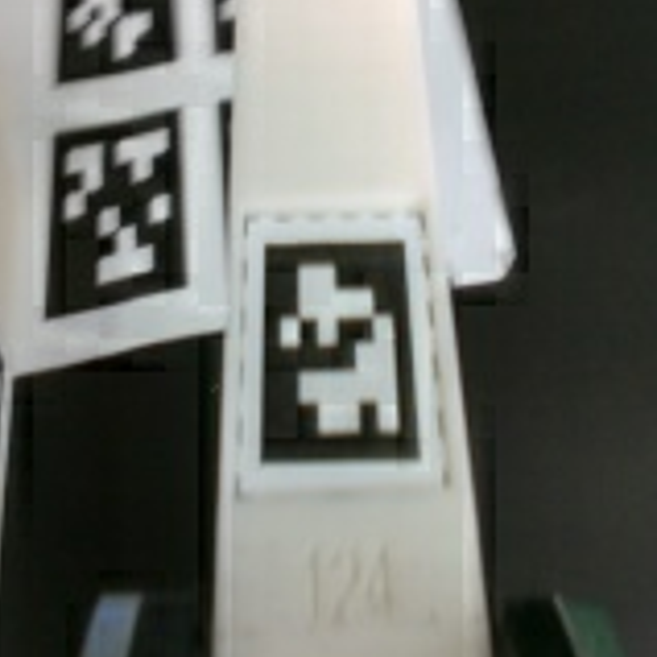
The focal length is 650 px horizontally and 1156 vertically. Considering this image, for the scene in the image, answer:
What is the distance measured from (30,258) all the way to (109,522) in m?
0.067

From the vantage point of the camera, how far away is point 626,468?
0.652 ft

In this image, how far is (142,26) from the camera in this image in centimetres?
25.6

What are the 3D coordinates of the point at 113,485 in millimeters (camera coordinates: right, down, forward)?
(-65, 27, 196)

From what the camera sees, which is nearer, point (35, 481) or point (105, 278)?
point (35, 481)

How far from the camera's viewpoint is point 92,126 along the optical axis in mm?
241

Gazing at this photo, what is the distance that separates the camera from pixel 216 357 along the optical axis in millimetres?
210

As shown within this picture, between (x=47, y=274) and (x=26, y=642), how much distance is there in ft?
0.237

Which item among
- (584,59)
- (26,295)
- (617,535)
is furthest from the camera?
(584,59)

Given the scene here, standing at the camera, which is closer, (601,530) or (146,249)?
(601,530)

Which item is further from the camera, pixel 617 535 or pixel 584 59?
pixel 584 59

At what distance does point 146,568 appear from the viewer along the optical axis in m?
0.188

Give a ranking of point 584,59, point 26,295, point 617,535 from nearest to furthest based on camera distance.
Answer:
point 617,535 → point 26,295 → point 584,59

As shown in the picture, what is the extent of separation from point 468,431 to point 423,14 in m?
0.105

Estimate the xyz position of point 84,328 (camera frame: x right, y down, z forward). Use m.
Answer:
(-0.081, 0.000, 0.213)

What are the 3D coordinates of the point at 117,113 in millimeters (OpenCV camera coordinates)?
(-79, -46, 242)

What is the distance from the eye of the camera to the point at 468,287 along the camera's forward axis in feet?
0.718

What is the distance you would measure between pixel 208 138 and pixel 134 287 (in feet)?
0.142

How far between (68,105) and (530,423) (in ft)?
0.584

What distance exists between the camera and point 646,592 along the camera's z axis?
7.37 inches

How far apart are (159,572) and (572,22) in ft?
0.631

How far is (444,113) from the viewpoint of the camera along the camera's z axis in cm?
24.3

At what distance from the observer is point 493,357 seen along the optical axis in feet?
0.691
